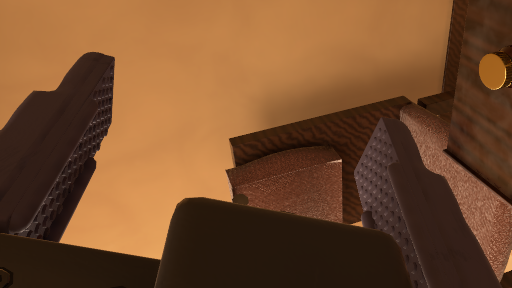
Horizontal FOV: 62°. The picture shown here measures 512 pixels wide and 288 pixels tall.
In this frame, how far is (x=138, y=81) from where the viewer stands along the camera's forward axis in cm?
173.3

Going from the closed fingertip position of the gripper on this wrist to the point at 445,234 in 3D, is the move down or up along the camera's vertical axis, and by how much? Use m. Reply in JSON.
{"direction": "down", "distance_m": 0.032}

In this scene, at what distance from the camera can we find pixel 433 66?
6.874ft

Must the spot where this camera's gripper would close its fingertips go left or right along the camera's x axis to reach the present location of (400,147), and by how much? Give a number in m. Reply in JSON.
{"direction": "right", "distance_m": 0.052}

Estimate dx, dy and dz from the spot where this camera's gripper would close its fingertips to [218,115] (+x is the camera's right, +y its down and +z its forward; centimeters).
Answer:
(-16.3, -11.8, 175.0)

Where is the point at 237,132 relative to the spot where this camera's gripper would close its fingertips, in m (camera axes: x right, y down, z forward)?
(-0.081, -0.044, 1.821)

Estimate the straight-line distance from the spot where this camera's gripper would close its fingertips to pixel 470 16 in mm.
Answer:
877

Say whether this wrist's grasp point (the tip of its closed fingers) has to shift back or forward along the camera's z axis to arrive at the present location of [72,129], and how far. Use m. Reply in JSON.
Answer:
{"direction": "back", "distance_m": 0.048}

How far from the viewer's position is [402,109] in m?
1.68

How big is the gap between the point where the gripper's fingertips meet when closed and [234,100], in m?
1.75

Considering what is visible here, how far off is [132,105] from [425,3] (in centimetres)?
135.7

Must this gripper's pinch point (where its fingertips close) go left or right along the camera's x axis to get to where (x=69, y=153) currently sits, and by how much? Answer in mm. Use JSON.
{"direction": "left", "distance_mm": 42}

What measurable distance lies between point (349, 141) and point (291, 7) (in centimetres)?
59.5

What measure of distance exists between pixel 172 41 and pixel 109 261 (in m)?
1.70

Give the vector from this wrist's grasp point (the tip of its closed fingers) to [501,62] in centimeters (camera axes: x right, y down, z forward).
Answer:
(37.8, -11.5, 49.5)

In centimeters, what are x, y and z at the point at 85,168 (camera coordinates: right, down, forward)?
(-5.2, 0.7, 13.1)

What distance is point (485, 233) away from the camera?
4.464 feet

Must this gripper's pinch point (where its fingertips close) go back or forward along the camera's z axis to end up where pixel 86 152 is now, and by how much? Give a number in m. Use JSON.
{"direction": "back", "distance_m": 0.028}

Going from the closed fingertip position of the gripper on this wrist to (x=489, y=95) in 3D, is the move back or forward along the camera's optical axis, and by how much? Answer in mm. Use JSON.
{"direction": "forward", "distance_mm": 718}

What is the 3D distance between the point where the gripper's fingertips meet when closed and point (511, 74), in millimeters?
640
